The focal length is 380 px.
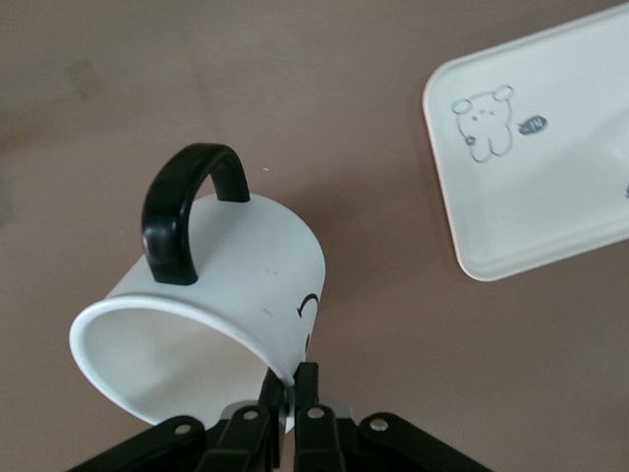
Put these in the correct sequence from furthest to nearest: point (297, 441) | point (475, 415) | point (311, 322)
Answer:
point (475, 415) → point (311, 322) → point (297, 441)

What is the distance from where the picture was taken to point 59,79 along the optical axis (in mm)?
329

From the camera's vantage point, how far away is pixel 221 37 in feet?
1.08

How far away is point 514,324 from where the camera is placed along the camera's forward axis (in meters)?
0.42

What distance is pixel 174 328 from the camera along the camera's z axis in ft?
0.64

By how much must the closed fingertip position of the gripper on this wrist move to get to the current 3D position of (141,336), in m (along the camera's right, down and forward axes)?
(-0.074, -0.016, 0.017)

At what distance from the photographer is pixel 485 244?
393 mm

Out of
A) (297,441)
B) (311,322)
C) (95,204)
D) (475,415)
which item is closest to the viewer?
(297,441)

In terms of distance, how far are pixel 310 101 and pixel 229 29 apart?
0.09m

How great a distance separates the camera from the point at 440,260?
397 millimetres

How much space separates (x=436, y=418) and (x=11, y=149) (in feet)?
1.72

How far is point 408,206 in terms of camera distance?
1.246 ft

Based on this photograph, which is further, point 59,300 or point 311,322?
point 59,300

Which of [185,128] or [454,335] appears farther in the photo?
[454,335]

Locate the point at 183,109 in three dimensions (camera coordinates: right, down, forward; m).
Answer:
(-0.121, -0.118, 0.342)

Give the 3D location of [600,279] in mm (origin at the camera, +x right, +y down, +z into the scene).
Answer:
(311, 43, 415)

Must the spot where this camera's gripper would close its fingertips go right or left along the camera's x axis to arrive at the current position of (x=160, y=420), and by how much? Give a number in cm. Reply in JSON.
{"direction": "left", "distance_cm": 6.2}

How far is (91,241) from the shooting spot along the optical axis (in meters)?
0.37

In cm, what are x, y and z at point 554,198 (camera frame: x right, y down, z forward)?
(24.2, -4.3, 38.6)

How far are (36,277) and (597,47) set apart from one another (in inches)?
22.81

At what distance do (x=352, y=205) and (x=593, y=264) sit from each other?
27.4cm

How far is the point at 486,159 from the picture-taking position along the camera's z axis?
371 millimetres

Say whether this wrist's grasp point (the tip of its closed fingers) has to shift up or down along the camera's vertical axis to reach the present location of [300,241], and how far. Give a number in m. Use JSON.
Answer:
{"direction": "up", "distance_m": 0.062}

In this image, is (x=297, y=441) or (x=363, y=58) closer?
(x=297, y=441)

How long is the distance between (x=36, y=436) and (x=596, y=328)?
2.107ft

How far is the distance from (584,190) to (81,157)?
0.49m

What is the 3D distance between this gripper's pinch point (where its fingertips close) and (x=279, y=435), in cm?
3.3
